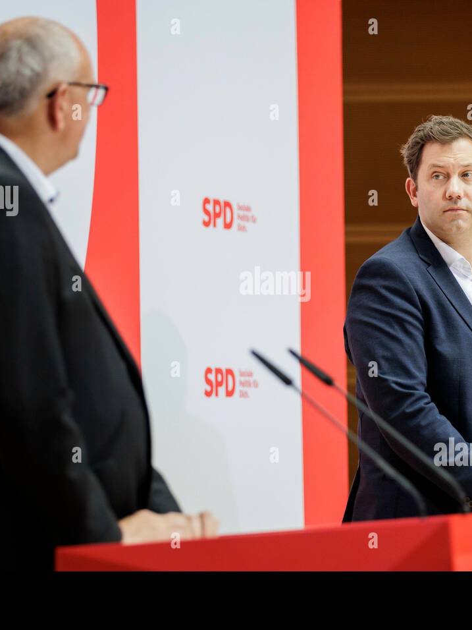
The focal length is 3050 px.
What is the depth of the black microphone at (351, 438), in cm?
466.4
